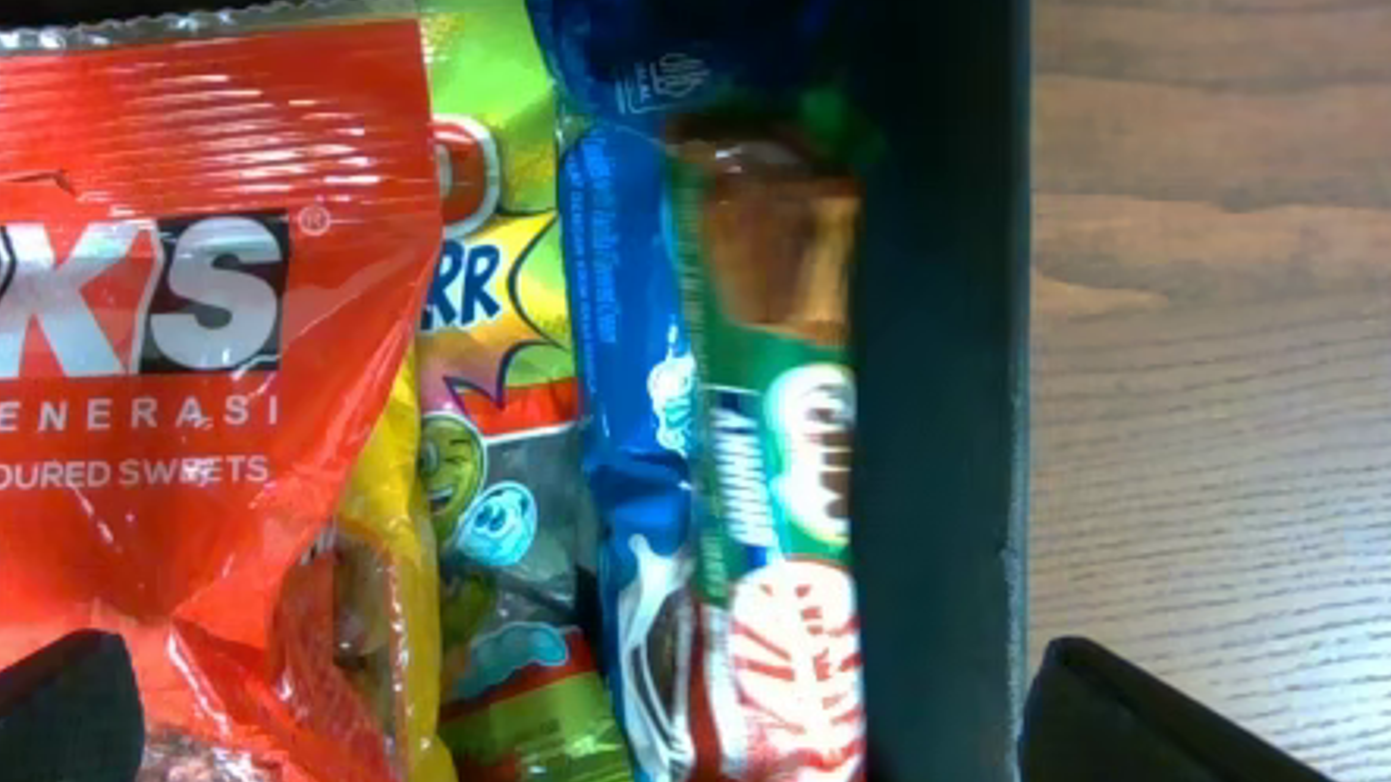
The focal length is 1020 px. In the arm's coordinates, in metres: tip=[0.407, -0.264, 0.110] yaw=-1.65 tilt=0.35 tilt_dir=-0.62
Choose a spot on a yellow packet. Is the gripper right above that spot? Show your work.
Yellow packet: pixel (387, 579)
Where the gripper would land: (474, 444)
Offset right in the picture ≈ -0.016 m
Offset up in the picture ≈ -0.016 m
Picture right, in the arm's axes = (cos(yaw), sin(yaw)) = (cos(-1.65), sin(-1.65)) = (-0.079, -0.997)
Picture up, in the arm's axes = (-sin(yaw), cos(yaw)) = (0.997, -0.079)
Move = offset right × picture right + offset up × picture up = -0.016 × (-0.079, -0.997) + (-0.016) × (0.997, -0.079) = (-0.015, 0.017) m
Goal = tip + move = (0.407, -0.264) + (-0.015, 0.017) = (0.392, -0.247) m
Distance to move = √((-0.015)² + 0.017²) = 0.023 m
Lined up (within 0.02 m)? 0.023 ≥ 0.02, so no
